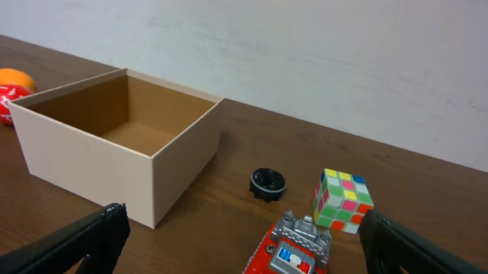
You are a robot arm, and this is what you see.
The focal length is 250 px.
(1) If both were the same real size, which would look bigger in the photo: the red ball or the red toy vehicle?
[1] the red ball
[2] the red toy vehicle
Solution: [2] the red toy vehicle
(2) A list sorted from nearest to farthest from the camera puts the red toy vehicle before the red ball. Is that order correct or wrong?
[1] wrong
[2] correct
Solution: [2] correct
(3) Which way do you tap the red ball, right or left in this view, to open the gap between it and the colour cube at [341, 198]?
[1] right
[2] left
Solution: [2] left
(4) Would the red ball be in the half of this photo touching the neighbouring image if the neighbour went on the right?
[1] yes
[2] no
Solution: [2] no
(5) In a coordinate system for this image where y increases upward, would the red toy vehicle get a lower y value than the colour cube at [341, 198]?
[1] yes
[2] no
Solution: [1] yes
